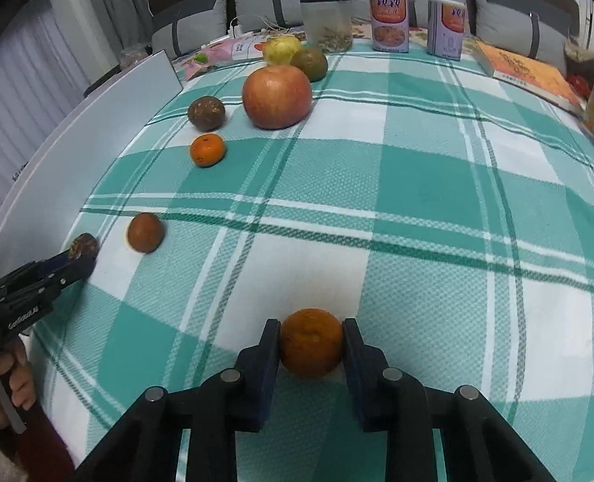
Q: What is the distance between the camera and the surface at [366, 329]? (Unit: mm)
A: Close to 123 mm.
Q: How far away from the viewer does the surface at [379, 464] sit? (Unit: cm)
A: Around 8.3 cm.
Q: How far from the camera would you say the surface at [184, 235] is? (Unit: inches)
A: 7.2 in from the camera.
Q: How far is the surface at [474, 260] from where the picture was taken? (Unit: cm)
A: Roughly 12.8 cm.
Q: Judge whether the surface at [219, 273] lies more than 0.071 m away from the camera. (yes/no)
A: Yes.
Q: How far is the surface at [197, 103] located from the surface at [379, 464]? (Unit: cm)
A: Approximately 33.8 cm.
